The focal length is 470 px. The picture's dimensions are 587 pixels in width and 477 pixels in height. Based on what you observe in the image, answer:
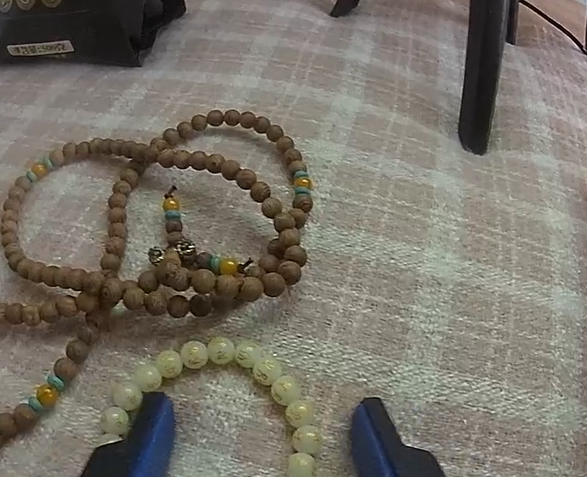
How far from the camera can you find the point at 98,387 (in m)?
0.118

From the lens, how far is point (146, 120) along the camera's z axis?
7.53 inches

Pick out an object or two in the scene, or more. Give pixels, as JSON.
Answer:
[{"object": "cream bead bracelet", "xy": [304, 436]}, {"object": "long wooden bead necklace", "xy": [115, 241]}]

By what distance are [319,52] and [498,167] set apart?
10.8 cm

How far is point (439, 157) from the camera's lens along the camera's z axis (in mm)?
183

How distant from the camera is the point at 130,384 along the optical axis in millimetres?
117

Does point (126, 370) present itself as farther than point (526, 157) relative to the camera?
No

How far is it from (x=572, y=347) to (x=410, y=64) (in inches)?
6.33

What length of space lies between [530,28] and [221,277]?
0.290 meters

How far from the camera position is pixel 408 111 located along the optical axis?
203 millimetres

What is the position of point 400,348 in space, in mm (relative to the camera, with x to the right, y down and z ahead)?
(31, 31, 129)

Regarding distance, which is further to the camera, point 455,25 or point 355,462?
point 455,25

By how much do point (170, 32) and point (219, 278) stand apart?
0.176 metres

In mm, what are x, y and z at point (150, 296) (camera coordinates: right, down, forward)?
(-39, 16, 126)

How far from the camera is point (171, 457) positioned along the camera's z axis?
0.106 metres

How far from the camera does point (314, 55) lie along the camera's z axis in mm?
228

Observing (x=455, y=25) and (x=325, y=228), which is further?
(x=455, y=25)

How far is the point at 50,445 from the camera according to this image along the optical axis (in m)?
0.106
